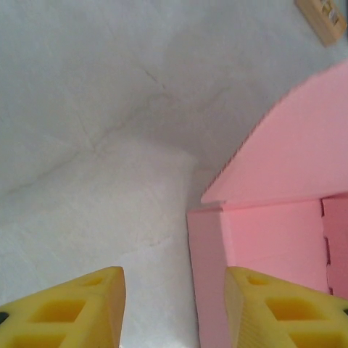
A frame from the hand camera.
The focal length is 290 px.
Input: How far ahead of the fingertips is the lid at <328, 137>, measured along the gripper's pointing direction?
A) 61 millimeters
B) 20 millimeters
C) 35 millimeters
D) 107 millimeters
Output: A
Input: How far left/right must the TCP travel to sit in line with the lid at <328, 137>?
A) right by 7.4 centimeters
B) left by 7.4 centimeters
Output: A
